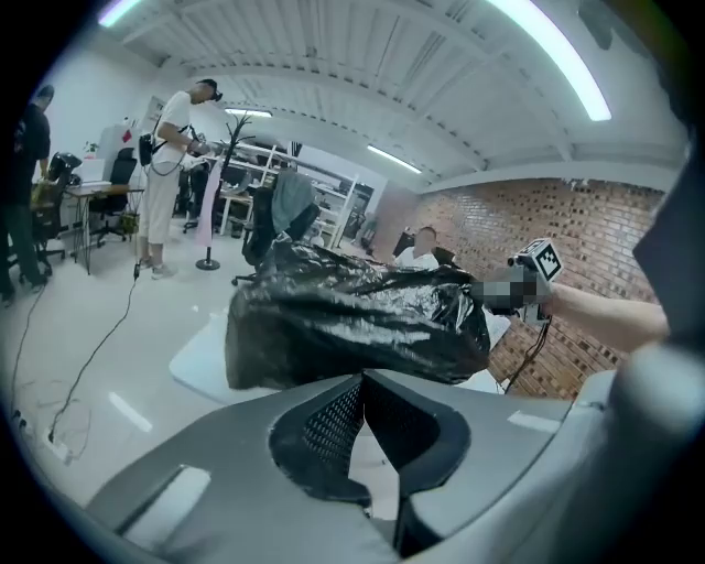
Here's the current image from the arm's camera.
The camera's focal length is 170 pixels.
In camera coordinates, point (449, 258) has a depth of 1.71 m.
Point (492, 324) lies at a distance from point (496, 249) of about 0.99 m.
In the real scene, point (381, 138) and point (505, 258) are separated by 3.17 m, point to point.
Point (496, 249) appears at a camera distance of 1.56 m.
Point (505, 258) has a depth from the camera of 1.43 m.
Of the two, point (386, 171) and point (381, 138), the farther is point (386, 171).
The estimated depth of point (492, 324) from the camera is 1.11 m.
